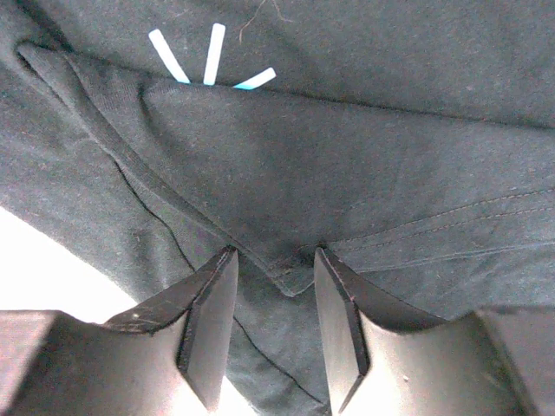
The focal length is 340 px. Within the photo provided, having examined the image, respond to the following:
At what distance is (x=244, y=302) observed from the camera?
0.162 meters

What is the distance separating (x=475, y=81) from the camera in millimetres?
107

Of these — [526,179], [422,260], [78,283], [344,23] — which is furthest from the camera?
[78,283]

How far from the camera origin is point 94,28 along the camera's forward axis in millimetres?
99

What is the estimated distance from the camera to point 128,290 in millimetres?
152

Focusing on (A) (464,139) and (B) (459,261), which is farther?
(B) (459,261)

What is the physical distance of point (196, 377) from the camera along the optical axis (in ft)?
0.243

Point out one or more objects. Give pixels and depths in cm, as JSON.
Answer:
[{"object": "black cloth", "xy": [364, 156], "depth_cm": 12.1}]

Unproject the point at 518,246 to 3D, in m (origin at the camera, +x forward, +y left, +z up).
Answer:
(0.139, -0.100, -0.016)

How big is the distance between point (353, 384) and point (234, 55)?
0.094 m

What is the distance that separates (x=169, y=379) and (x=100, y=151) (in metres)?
0.087

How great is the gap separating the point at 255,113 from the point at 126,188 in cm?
5.6

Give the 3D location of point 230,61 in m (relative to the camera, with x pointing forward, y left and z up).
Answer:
(0.106, 0.014, 0.045)

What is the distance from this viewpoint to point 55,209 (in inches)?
5.04

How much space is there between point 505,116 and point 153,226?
0.133 m

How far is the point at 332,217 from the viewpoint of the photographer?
13.4 cm

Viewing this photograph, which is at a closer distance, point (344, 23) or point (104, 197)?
point (344, 23)

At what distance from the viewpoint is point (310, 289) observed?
0.161 metres
